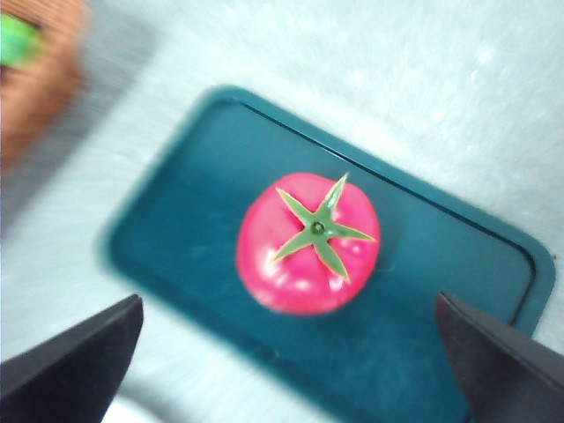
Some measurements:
What's the 3D distance the dark tray at [195, 221] to the spot at pixel [18, 32] in meters?
=> 0.163 metres
Is the distance from the camera to the spot at pixel [18, 32] smaller than the distance from the camera to the spot at pixel [517, 85]?
=> yes
Checking: how far is the dark tray at [195, 221] from my camera right now in meters?
=> 0.277 metres
Estimate the real-world distance between the spot at pixel [517, 85] and the spot at pixel [263, 122]. (in meters)
=> 0.189 metres
what is distance of the spot at pixel [135, 148] to the camera
(in meters)
=> 0.299 metres
How far is the spot at pixel [135, 148] located from the spot at pixel [198, 198] in meters?
=> 0.066 metres
the depth at the spot at pixel [198, 198] in meters?
=> 0.282 metres
What depth does the camera see the spot at pixel [263, 122] at in meters?
=> 0.297 metres
